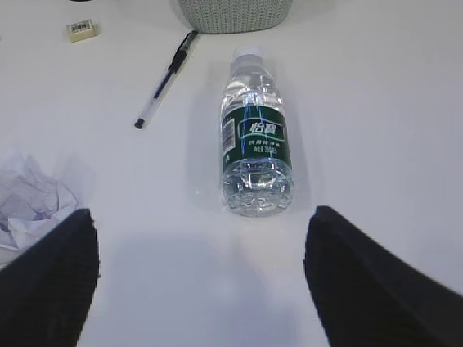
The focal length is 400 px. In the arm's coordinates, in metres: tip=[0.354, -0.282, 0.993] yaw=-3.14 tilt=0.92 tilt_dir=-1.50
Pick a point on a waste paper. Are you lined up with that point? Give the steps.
Waste paper: at (1, 208)
Where the gripper would land if it went straight down: (219, 301)
Gap right in the picture: about -0.172 m
Gap up in the picture: about 0.069 m
Picture right, in the arm's axes = (cos(yaw), sin(yaw)) = (cos(-3.14), sin(-3.14)) = (-1.000, -0.002)
Picture up, in the arm's axes = (-sin(yaw), cos(yaw)) = (0.002, -1.000)
Move = gap right * picture right + gap up * picture up = -0.172 * (-1.000, -0.002) + 0.069 * (0.002, -1.000) = (0.172, -0.069) m
Target = tip + move = (0.354, -0.282) + (0.172, -0.069) = (0.526, -0.351) m
Length of the move = sqrt(0.172^2 + (-0.069)^2) = 0.185 m
Lined up (within 0.02 m)? 0.185 >= 0.02, so no
